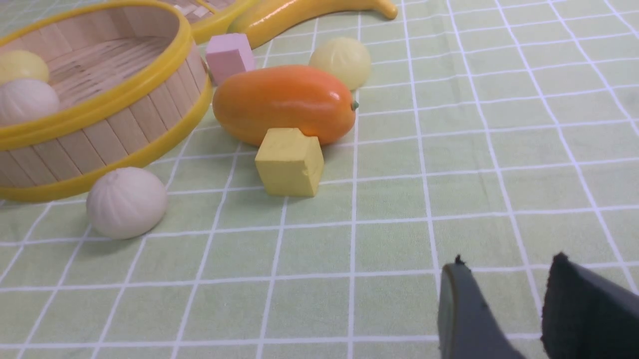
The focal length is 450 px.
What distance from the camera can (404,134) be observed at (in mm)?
341

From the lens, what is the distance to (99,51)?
1.582 ft

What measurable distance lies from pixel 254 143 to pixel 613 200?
24.0 centimetres

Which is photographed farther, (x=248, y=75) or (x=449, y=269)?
(x=248, y=75)

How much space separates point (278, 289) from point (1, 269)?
0.203 meters

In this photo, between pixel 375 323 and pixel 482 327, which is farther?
pixel 375 323

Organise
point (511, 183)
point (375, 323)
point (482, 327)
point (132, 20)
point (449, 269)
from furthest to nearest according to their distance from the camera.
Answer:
1. point (132, 20)
2. point (511, 183)
3. point (375, 323)
4. point (449, 269)
5. point (482, 327)

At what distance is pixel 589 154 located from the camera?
0.294 meters

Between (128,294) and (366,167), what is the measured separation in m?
0.174

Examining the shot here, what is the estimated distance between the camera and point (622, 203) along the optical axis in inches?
10.33

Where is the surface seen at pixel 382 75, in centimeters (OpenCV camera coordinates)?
(4.8, -10.0, 40.4)

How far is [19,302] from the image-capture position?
0.947 ft

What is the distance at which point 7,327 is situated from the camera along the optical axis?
0.277 m

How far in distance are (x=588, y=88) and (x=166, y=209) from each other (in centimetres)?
32.4

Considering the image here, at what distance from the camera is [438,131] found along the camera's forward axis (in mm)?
336

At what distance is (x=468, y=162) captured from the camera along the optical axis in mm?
308

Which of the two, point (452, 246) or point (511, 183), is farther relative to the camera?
point (511, 183)

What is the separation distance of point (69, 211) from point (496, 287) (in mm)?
305

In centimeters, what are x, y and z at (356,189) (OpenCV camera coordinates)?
(1.8, 0.1, 30.8)

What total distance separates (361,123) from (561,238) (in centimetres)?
16.8

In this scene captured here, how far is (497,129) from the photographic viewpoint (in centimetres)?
32.6

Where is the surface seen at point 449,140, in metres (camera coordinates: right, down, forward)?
(0.086, -0.034, 0.326)

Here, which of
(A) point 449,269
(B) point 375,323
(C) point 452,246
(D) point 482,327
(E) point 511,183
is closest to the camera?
(D) point 482,327
